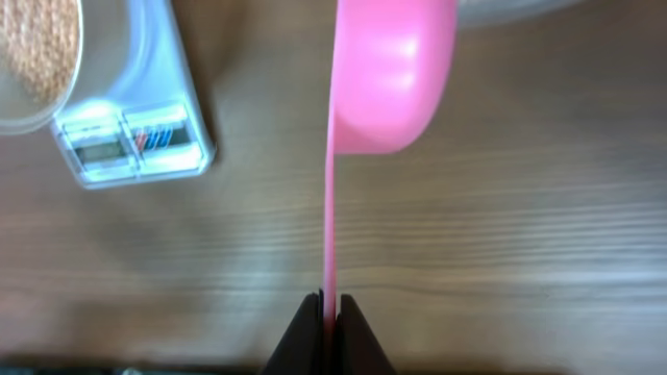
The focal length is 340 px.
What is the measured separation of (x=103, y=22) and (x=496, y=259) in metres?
0.350

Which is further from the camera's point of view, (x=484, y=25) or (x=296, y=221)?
(x=296, y=221)

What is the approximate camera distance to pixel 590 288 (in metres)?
0.288

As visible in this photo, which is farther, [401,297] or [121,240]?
[121,240]

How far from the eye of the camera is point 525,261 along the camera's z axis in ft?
0.960

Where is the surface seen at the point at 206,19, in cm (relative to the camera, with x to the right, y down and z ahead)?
(-10.4, -14.2, 28.4)

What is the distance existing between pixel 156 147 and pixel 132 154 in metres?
0.030

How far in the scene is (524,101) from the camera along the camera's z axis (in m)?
0.253

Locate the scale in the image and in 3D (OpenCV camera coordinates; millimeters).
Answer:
(137,135), at (-179, -48, 312)

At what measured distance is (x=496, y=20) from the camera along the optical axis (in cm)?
24.1

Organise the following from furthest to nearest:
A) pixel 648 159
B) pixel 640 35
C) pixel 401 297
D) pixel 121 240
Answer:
pixel 121 240
pixel 401 297
pixel 648 159
pixel 640 35

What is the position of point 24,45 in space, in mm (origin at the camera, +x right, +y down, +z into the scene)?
(-237, -110, 260)

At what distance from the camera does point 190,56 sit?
29.8 cm

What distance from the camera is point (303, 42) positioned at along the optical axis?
0.274 metres

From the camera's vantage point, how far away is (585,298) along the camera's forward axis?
11.48 inches

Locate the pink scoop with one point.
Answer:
[391, 72]

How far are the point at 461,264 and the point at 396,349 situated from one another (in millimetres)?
121

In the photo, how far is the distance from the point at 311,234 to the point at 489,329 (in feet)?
0.635

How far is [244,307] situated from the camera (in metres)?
0.378
